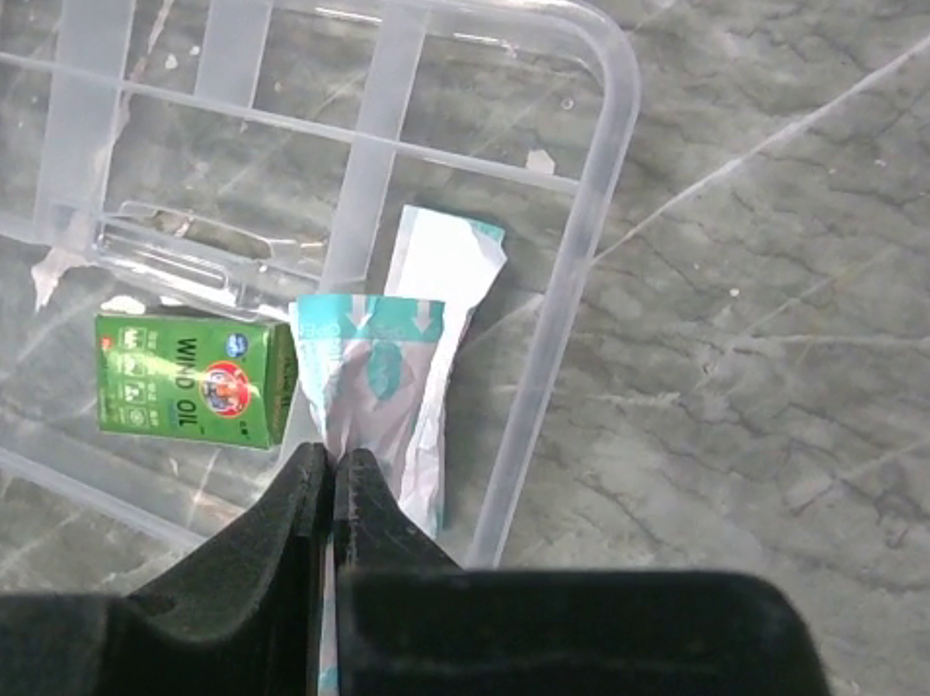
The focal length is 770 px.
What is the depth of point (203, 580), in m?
0.081
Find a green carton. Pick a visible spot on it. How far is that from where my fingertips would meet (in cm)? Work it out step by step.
Where the fingertips would meet: pixel (351, 453), depth ≈ 14.9 cm
Green carton: pixel (193, 379), depth ≈ 20.8 cm
Forward = object depth − fingertip depth = 20.8 − 14.9 = 5.9 cm
Right of the fingertips ≈ -4.4 cm
Down from the fingertips ≈ -1.3 cm
Straight-line distance = √(forward² + right² + down²) = √(5.9² + (-4.4)² + (-1.3)²) = 7.5 cm
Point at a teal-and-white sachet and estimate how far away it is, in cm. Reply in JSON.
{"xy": [383, 373], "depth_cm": 15.2}
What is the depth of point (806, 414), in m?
0.177
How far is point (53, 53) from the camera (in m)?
0.237
